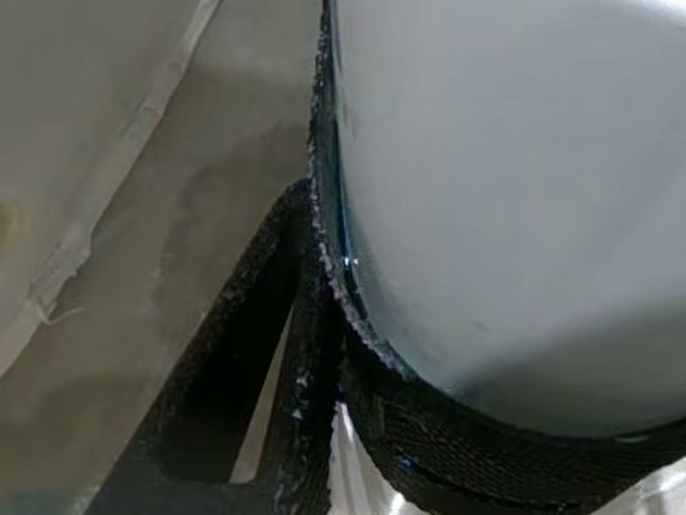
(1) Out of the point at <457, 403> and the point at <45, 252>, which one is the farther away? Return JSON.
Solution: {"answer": "point at <45, 252>"}
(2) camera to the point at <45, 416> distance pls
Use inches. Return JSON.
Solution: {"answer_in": 11.1}
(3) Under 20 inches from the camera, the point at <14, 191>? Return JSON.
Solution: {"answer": true}
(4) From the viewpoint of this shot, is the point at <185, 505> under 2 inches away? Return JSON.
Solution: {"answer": false}
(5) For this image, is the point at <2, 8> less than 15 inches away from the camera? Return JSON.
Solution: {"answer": true}
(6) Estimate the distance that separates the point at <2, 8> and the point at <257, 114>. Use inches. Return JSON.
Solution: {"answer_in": 3.9}
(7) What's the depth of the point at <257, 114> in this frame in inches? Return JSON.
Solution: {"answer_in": 12.6}
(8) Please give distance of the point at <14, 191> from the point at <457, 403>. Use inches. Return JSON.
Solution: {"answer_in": 7.8}
